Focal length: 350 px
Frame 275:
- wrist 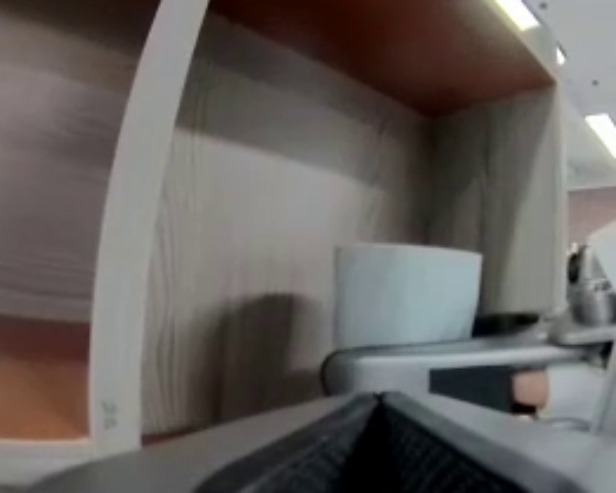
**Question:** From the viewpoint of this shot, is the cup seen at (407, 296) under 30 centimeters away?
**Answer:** yes

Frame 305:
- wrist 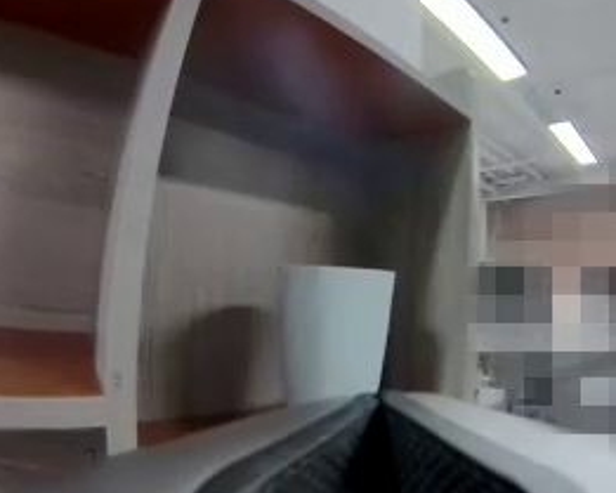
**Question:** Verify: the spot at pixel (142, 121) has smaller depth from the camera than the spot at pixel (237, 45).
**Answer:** yes

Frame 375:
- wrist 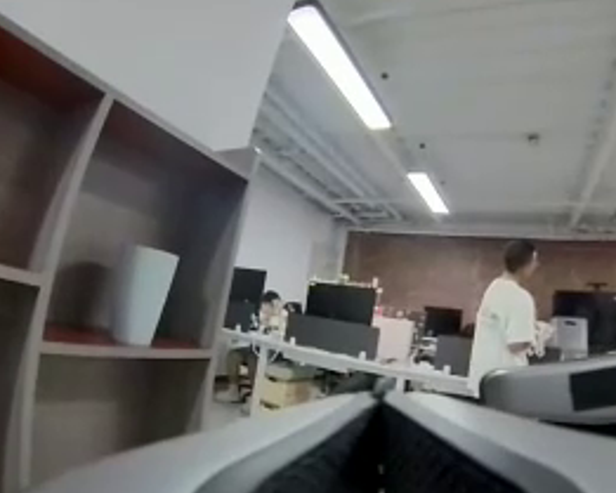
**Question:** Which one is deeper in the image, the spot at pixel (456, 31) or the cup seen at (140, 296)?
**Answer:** spot at pixel (456, 31)

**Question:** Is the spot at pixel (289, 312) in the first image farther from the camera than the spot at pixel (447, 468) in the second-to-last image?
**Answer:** yes

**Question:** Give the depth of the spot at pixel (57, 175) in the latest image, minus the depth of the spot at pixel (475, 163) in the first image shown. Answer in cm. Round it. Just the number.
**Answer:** 10

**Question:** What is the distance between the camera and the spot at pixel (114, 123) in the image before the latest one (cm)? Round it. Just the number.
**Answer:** 25

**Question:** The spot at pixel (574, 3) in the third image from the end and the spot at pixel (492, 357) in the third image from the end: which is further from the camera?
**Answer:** spot at pixel (574, 3) in the third image from the end

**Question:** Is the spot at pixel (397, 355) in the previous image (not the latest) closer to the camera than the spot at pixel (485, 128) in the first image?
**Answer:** no

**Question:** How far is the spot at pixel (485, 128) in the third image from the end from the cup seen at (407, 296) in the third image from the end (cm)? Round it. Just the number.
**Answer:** 20

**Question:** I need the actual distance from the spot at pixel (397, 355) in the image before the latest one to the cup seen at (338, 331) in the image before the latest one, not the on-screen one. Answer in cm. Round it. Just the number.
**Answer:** 15

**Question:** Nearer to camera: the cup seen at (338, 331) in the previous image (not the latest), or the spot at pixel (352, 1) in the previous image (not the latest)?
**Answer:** cup seen at (338, 331) in the previous image (not the latest)

